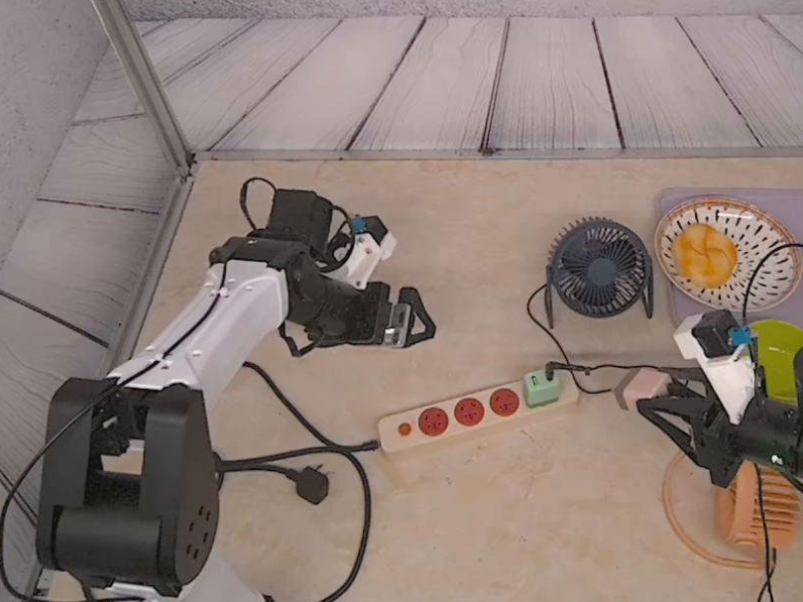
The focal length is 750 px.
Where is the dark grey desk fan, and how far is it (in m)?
(608, 247), 0.970 m
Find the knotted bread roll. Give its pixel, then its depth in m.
(705, 256), 1.049 m
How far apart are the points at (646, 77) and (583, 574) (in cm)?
70.6
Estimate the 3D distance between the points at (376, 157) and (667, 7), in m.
0.526
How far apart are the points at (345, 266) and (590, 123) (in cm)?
56.1
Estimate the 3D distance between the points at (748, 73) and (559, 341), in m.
0.512
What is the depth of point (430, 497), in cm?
87.6
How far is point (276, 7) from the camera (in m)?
1.066
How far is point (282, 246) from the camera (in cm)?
67.6
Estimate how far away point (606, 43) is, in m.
1.113
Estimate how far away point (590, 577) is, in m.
0.817
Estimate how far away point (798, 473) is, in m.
0.617
